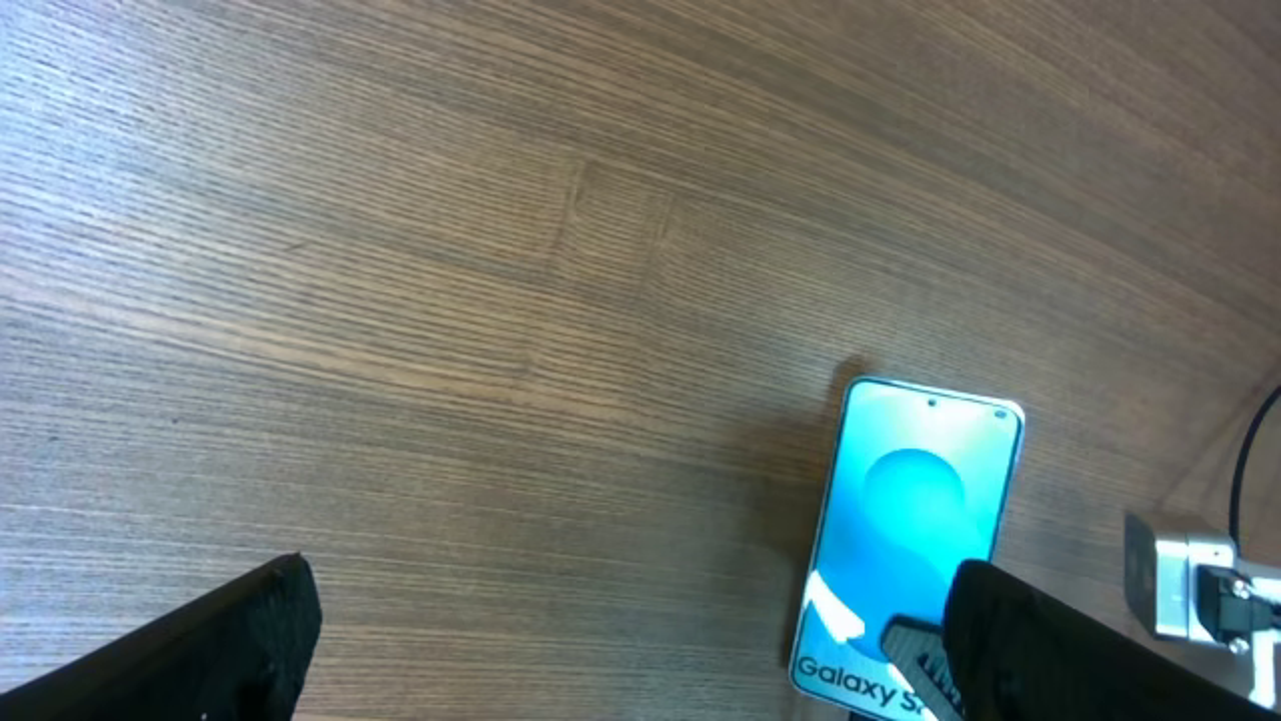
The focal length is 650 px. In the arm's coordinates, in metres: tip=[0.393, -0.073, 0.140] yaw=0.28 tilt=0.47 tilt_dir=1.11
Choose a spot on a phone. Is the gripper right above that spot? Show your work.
Phone: at (931, 441)
Going straight down, the gripper lands at: (501, 407)
Offset right in the image ≈ 0.180 m
Offset up in the image ≈ -0.022 m
Image right, in the arm's axes = (cos(yaw), sin(yaw)) = (cos(0.28), sin(0.28)) = (0.961, 0.276)
Image up, in the arm's axes = (-sin(yaw), cos(yaw)) = (-0.276, 0.961)
Move = offset right · image right + offset up · image up = 0.180 · (0.961, 0.276) + (-0.022) · (-0.276, 0.961) = (0.179, 0.029) m
Goal = tip + move = (0.393, -0.073) + (0.179, 0.029) = (0.572, -0.044) m
Distance to move = √(0.179² + 0.029²) = 0.181 m
Lined up (within 0.02 m)? 0.181 ≥ 0.02, so no
